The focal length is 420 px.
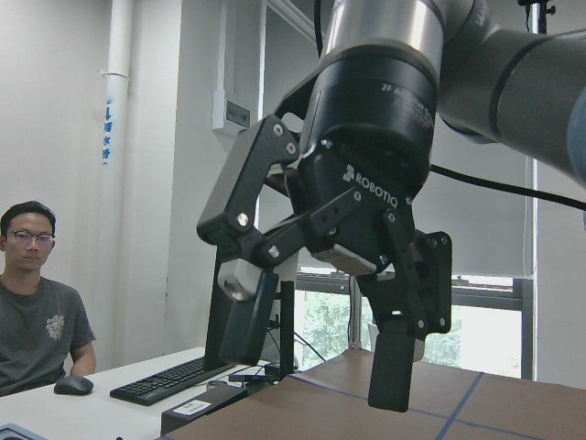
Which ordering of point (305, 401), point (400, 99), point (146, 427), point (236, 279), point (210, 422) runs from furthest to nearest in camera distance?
1. point (146, 427)
2. point (305, 401)
3. point (210, 422)
4. point (400, 99)
5. point (236, 279)

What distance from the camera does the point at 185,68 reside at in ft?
8.032

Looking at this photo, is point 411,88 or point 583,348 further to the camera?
point 583,348

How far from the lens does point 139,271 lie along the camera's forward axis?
242.8 cm

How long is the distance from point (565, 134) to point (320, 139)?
0.443ft

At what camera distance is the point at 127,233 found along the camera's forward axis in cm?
249.6

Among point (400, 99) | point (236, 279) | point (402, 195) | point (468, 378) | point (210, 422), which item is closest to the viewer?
point (236, 279)

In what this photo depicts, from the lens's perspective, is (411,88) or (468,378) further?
(468,378)

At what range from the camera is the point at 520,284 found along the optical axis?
7.983ft

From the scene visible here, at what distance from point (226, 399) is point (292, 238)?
3.055 feet

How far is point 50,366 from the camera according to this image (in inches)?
61.85

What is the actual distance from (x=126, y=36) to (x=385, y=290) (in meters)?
2.803

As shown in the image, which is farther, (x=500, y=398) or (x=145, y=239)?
(x=145, y=239)

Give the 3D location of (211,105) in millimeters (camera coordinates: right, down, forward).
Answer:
(-503, -719, 2638)

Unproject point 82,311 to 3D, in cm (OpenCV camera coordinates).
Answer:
(-88.0, 37.4, 177.7)

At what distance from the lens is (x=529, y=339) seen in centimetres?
230.1

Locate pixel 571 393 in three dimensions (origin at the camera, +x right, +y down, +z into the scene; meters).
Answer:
(0.681, 0.420, 1.032)

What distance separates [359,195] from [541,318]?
2.384m

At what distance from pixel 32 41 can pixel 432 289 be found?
2833mm

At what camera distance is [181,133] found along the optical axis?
2.414m

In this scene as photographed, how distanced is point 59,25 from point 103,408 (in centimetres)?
234.1

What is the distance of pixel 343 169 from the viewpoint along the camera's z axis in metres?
0.214

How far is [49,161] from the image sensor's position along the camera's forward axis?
2431 millimetres
